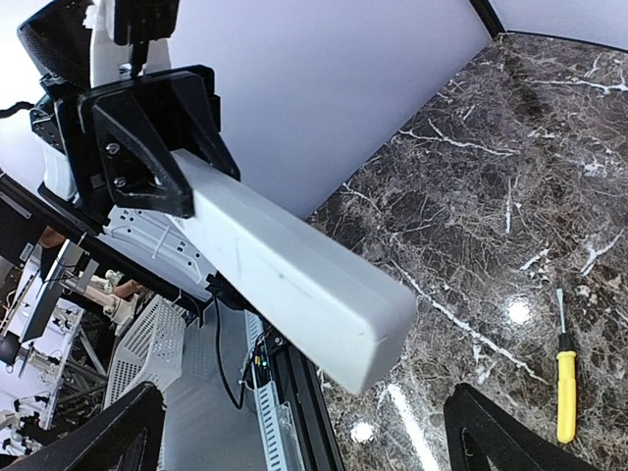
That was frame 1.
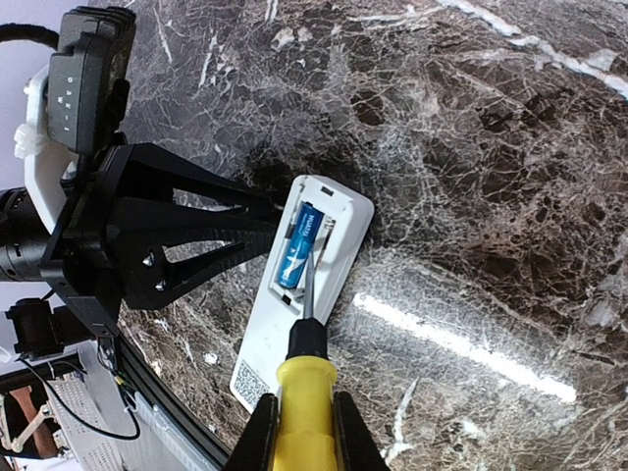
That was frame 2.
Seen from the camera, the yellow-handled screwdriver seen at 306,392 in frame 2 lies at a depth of 0.09 metres.
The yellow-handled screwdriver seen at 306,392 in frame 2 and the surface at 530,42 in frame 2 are 0.15 metres apart.
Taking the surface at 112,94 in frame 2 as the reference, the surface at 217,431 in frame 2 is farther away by 0.16 metres.
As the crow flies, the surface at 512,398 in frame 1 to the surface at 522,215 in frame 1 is 0.22 metres.
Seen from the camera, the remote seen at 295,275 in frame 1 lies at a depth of 0.09 metres.
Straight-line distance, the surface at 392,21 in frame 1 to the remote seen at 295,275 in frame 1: 0.69 metres.
